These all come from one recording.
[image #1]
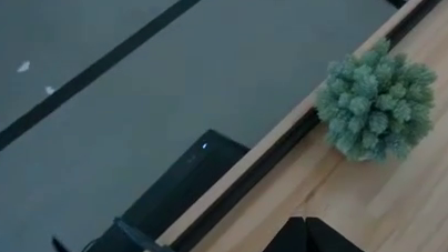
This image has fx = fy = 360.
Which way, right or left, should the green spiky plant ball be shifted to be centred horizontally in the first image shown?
Left
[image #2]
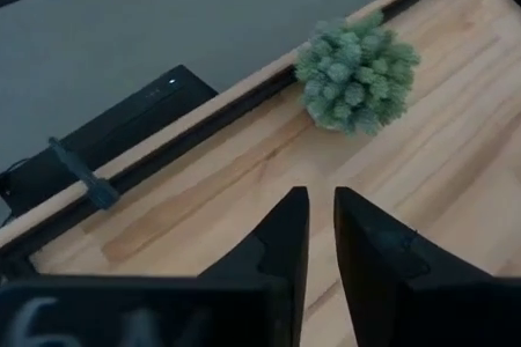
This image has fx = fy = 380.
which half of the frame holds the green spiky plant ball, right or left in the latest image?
Right
